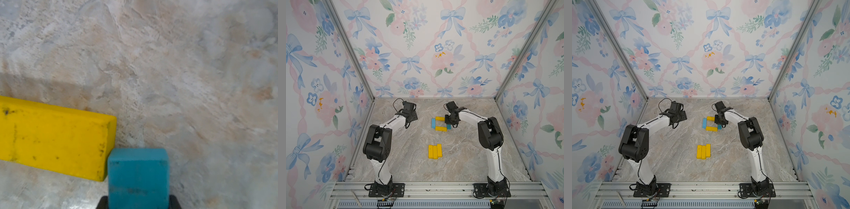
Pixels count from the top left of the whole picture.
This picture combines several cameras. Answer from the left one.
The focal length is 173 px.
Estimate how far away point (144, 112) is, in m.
0.095
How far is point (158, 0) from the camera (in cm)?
8.8
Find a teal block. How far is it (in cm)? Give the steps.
Pixel: (137, 171)
Edges: (108, 204), (169, 204)
Size in pixels = 169 - 108 = 61 px
Real size ≈ 2.8 cm
Distance = focal length × real size / size in pixels = 173 × 2.8 / 61 = 7.9 cm
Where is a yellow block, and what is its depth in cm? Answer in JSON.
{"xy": [29, 133], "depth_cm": 8.8}
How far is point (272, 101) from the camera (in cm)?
8.6
